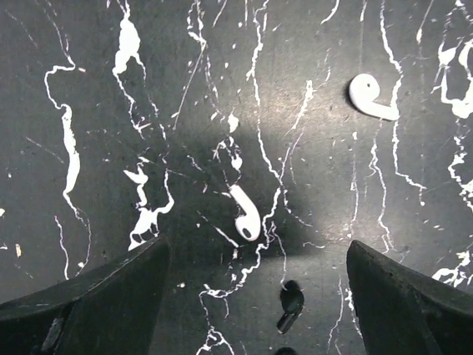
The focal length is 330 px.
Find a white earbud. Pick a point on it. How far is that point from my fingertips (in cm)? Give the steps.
Where the fingertips would meet: at (257, 244), depth: about 14.9 cm
White earbud: at (364, 89), depth: about 17.4 cm
Forward = object depth - fingertip depth = 17.4 - 14.9 = 2.5 cm
Right of the fingertips: about 5.7 cm
Down from the fingertips: about -7.9 cm
Straight-line distance = sqrt(forward^2 + right^2 + down^2) = sqrt(2.5^2 + 5.7^2 + (-7.9)^2) = 10.1 cm
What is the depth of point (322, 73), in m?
0.179
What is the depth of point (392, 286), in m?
0.094
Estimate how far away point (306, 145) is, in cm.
18.6
